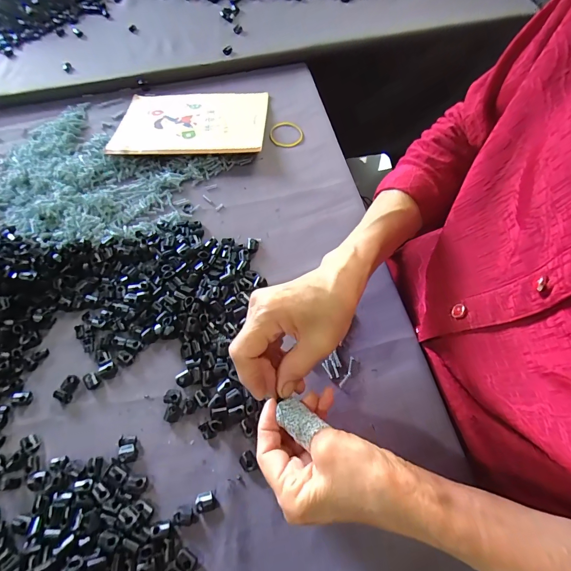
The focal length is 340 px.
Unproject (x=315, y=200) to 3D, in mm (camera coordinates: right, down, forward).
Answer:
(39, -107, 419)

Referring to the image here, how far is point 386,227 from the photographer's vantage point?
28.8 centimetres

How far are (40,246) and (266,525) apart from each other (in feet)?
1.192

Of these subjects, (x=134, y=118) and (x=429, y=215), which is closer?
(x=429, y=215)

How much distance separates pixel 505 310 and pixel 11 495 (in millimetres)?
426

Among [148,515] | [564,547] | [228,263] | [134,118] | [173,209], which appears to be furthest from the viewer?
[134,118]

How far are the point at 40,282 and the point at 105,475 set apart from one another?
0.209 metres

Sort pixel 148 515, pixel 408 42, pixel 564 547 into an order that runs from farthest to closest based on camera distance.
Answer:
pixel 408 42, pixel 148 515, pixel 564 547

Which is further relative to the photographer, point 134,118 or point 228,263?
point 134,118

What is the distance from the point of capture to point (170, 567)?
0.269 metres

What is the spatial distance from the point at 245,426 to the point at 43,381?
0.203 meters

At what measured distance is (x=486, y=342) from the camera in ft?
0.867

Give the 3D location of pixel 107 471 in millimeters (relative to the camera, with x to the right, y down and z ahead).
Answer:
(-148, 154, 297)

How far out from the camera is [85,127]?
19.90 inches

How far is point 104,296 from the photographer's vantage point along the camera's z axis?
0.371 metres

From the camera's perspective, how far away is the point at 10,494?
11.88 inches

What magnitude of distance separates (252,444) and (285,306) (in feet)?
0.450

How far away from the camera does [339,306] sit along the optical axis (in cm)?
25.3

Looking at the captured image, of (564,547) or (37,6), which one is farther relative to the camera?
(37,6)

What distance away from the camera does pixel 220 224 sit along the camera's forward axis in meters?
0.409

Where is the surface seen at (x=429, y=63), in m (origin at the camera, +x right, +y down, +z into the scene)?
(0.264, -0.406, 0.593)

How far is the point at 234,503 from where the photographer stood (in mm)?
282

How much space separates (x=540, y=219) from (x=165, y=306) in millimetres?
328
